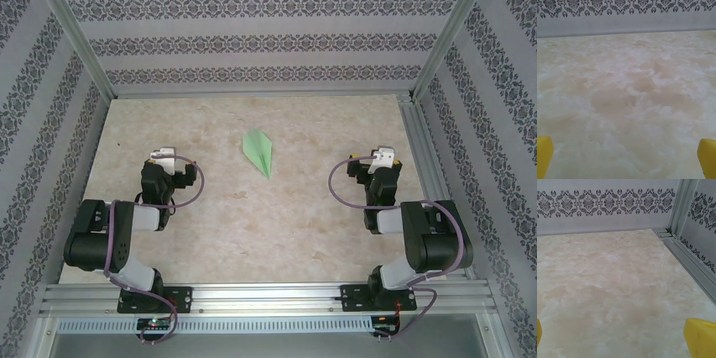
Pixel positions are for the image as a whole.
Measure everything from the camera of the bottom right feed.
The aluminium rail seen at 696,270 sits 32 cm from the gripper's fingertips.
